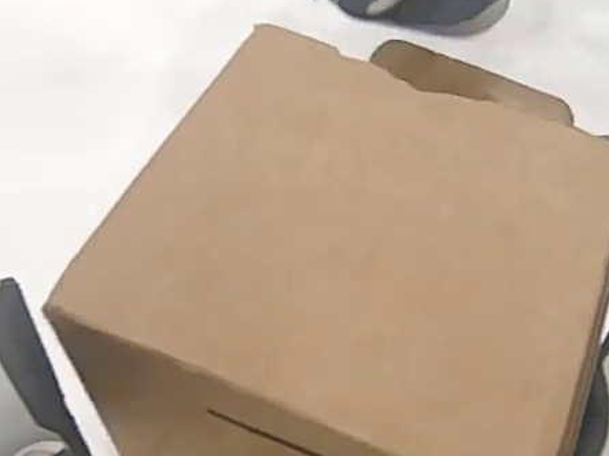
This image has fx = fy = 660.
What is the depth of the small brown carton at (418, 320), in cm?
10.5
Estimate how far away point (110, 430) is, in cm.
13.4
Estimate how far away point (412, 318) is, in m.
0.099
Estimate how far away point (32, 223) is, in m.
0.202
